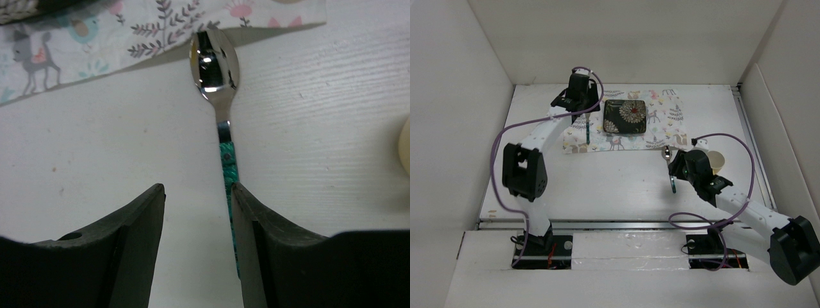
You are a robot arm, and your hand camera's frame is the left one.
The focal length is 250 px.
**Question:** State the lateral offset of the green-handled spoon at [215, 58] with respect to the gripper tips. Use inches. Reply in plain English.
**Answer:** It's 0.5 inches to the right.

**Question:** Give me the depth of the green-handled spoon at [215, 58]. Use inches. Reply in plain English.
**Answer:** The camera is 8.0 inches from the green-handled spoon at [215, 58].

